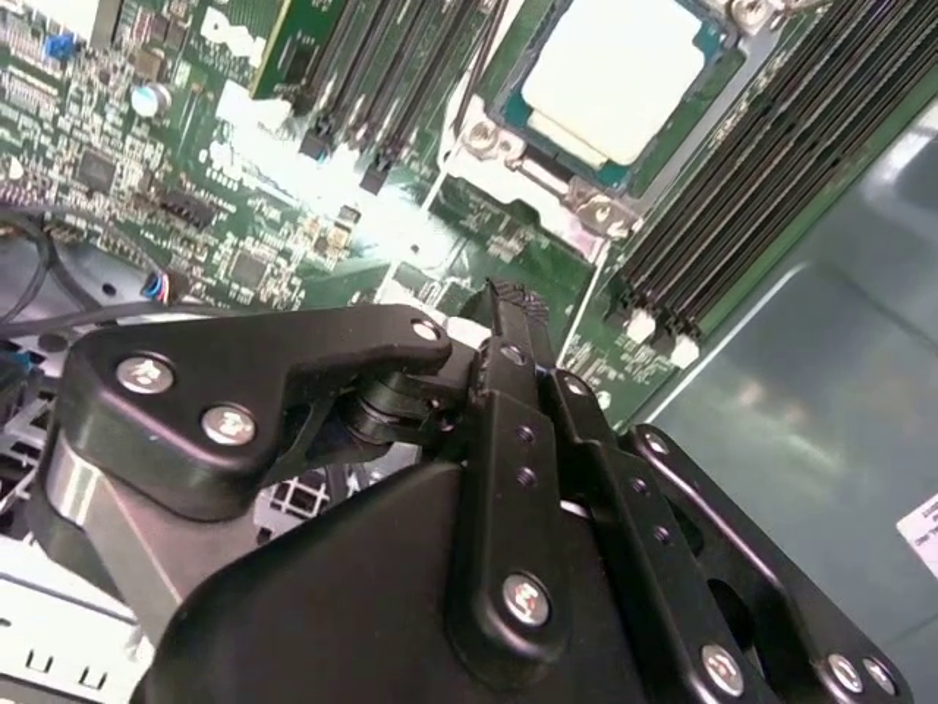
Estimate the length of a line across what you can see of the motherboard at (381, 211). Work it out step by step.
Actual size ≈ 26.7 cm
Opposite edges: (57, 211), (821, 211)
Size in pixels = 821 - 57 = 764 px
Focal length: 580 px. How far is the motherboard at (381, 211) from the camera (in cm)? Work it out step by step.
Depth = focal length × actual size / size in pixels = 580 × 26.7 / 764 = 20.3 cm
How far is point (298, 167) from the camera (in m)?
0.196
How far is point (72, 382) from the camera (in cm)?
6.4
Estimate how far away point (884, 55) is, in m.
0.173
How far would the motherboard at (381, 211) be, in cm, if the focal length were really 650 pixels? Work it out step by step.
Depth = focal length × actual size / size in pixels = 650 × 26.7 / 764 = 22.7 cm
